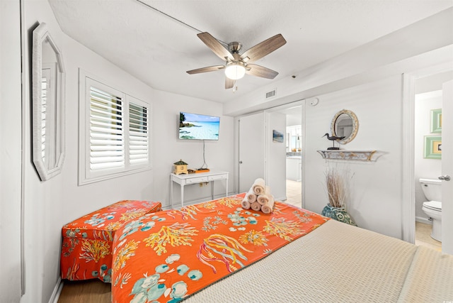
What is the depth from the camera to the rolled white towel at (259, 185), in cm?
166.0
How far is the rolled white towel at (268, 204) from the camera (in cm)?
153.8
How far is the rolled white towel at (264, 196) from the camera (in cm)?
159.1
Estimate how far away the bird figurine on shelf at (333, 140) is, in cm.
240.9
